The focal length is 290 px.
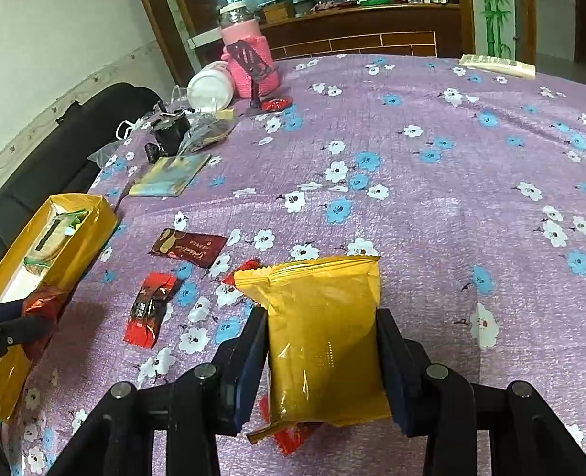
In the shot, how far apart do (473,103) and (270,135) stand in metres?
0.26

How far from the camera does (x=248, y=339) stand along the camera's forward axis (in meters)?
0.09

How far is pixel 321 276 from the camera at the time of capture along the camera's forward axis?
11.5 cm

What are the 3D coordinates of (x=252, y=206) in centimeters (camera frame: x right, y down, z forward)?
(-3.7, -2.8, 26.2)

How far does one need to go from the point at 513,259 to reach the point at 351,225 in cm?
12.3

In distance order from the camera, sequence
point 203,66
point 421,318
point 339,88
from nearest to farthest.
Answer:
point 421,318, point 339,88, point 203,66

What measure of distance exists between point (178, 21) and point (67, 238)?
61.25 inches

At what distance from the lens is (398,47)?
860 millimetres

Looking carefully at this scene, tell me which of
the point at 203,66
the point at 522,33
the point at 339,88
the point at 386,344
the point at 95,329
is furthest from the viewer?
the point at 203,66

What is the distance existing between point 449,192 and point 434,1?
97.7cm

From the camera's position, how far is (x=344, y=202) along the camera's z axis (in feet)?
0.76

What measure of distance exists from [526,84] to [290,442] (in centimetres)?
53.5

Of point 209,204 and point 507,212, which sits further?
point 209,204

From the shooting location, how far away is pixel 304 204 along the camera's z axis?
24.5 cm

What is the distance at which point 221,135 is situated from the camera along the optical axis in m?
0.39

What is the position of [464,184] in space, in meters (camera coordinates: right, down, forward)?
(0.145, -0.047, 0.218)

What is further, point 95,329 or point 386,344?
point 95,329

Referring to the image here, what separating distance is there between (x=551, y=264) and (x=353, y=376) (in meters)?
0.17

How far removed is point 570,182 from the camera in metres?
0.18

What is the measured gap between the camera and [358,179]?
10.16 inches

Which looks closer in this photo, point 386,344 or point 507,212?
point 386,344

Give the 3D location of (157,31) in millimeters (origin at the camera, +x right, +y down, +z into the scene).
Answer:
(-774, -1115, 1190)

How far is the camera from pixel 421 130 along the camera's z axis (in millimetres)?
287
